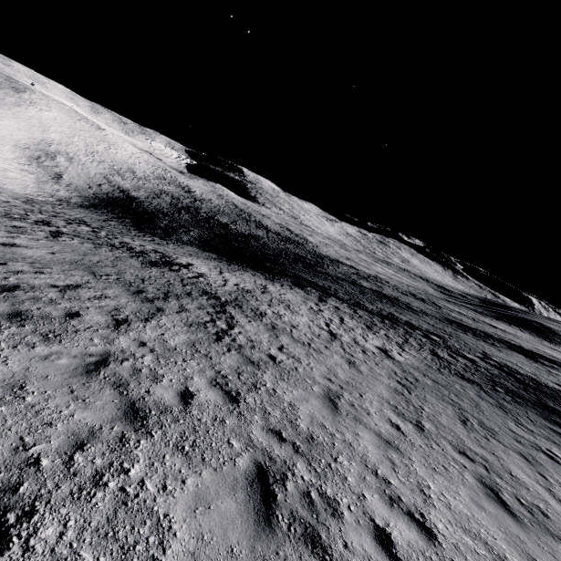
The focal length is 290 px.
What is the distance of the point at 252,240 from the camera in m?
68.6

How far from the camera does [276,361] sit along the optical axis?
952 cm

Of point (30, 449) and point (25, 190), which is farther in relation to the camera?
point (25, 190)

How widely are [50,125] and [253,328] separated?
325ft

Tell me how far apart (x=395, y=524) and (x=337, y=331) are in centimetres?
1248

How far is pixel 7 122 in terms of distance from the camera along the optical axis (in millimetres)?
66885

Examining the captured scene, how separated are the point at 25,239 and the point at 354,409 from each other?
1601 centimetres

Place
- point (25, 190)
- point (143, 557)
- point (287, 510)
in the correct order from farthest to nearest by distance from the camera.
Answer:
point (25, 190) → point (287, 510) → point (143, 557)

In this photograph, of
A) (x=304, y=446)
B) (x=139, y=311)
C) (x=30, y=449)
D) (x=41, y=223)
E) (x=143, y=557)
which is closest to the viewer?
(x=143, y=557)

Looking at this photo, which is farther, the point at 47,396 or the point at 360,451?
the point at 360,451

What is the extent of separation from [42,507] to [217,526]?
6.40ft

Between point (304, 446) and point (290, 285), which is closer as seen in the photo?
point (304, 446)

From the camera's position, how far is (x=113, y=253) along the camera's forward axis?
18.1 meters

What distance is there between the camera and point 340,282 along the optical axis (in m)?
45.9

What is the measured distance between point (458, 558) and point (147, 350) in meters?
7.13

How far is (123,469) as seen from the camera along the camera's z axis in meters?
3.89

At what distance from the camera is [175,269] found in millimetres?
19726

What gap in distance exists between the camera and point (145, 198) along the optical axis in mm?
75427

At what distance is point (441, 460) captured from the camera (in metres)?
7.28

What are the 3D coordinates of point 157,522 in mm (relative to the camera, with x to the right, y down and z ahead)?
(-1447, 2848, 3397)

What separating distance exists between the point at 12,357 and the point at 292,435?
17.8 feet

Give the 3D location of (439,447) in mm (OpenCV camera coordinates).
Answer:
(4300, 4537, 7882)

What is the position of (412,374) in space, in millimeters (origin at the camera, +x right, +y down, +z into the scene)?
(6286, 4491, 13853)
